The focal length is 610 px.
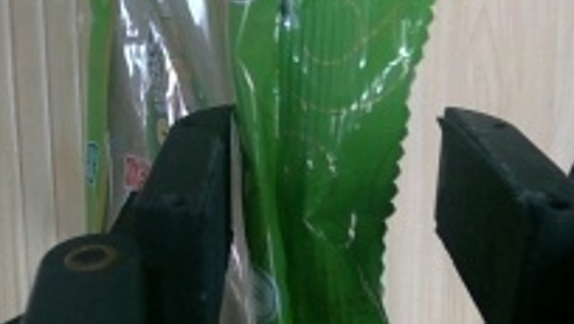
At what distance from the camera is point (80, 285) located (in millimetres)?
63

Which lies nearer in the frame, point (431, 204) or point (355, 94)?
point (355, 94)

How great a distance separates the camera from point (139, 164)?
15.4 cm

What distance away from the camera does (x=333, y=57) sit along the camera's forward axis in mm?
71

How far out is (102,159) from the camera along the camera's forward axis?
0.192m

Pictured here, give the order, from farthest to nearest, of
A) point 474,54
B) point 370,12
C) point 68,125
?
point 474,54 > point 68,125 > point 370,12

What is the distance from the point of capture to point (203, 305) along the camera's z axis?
72mm

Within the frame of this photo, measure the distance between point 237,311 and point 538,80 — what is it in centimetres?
25.7

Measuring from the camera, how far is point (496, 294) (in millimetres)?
82

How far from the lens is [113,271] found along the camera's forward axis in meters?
0.064

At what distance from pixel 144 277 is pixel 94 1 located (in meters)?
0.153

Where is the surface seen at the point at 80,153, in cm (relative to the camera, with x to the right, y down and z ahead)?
(-7.1, -0.3, 21.1)

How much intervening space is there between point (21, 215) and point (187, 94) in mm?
132

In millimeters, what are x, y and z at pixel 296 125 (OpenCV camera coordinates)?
(1, -4, 73)

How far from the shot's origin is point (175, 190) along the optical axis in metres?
0.070

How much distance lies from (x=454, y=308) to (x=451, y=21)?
5.41 inches

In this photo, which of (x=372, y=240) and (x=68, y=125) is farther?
(x=68, y=125)

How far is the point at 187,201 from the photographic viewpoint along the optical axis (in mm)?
68

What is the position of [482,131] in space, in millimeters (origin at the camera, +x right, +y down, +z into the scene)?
(29, -5, 91)

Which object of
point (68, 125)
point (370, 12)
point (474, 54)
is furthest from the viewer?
point (474, 54)

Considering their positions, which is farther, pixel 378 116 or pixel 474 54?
pixel 474 54

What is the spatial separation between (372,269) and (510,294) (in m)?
0.018

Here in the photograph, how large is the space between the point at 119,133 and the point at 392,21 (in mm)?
117
